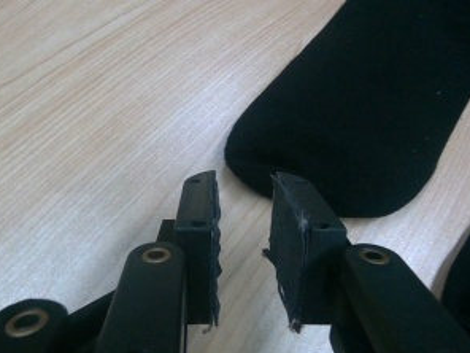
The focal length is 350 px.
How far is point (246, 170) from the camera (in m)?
0.146
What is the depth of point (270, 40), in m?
0.178
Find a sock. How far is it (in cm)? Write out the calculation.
Pixel: (346, 124)
Endpoints: (315, 40), (449, 134)
Size in the image = sqrt((449 - 315)**2 + (134 - 40)**2) = 164 px
Physical size ~ 7.9 cm
Depth = focal length * physical size / size in the image = 350 * 7.9 / 164 = 16.9 cm
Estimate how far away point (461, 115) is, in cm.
16.5
